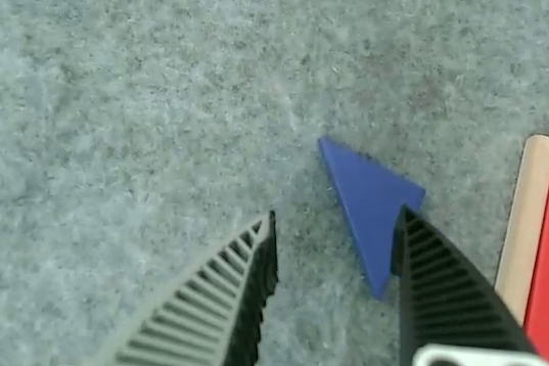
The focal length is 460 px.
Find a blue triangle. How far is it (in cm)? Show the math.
Pixel: (373, 192)
Edges: (347, 219), (425, 191)
Apparent span = √((425 - 347)² + (219 - 191)²) = 83 px
Physical span ≈ 3.4 cm
Distance = focal length · physical span / apparent span = 460 · 3.4 / 83 = 18.8 cm
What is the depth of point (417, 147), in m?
0.202
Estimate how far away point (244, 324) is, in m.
0.093
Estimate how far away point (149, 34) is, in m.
0.192
